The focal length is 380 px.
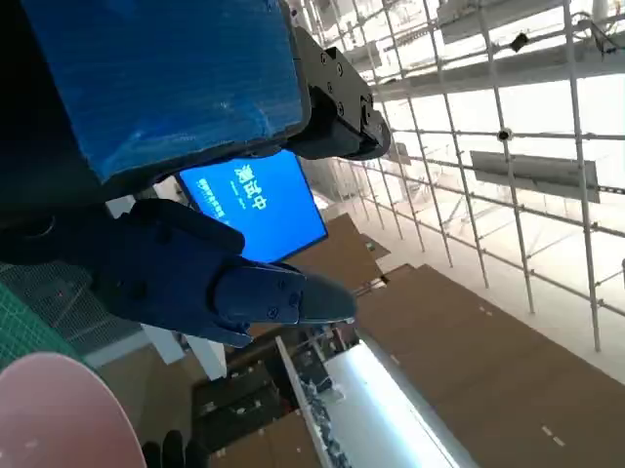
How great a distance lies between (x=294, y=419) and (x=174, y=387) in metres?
1.004

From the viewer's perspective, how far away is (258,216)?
3.946 ft

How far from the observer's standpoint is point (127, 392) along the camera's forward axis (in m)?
2.260

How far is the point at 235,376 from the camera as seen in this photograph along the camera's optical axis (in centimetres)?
342.1

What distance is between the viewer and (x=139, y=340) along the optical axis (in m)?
1.430

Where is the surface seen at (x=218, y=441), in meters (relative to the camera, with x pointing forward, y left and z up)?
(2.816, 0.689, -1.519)

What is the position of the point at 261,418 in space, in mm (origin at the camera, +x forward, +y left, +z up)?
(2920, 383, -1399)

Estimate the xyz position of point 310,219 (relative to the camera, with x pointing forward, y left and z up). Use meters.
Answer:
(1.296, 0.004, 0.056)

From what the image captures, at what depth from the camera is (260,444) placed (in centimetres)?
269.8

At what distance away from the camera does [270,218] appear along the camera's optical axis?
4.014ft

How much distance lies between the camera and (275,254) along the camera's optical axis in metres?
1.280

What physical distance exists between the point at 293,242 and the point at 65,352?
854 millimetres

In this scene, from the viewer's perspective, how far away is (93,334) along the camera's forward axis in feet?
4.605

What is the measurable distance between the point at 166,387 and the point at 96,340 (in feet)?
5.572

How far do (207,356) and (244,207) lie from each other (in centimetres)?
46.8

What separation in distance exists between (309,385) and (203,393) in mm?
925

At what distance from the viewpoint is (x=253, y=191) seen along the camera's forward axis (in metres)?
1.170
